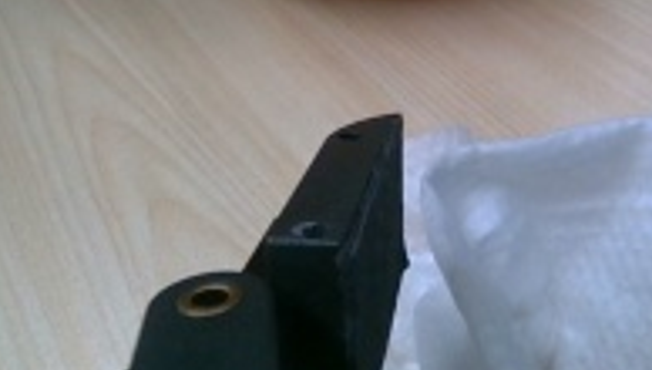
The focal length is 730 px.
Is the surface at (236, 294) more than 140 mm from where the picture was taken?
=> No.
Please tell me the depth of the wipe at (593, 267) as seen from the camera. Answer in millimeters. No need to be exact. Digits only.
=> 136
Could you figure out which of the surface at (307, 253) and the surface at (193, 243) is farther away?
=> surface at (193, 243)
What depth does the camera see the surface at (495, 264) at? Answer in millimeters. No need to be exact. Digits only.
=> 132
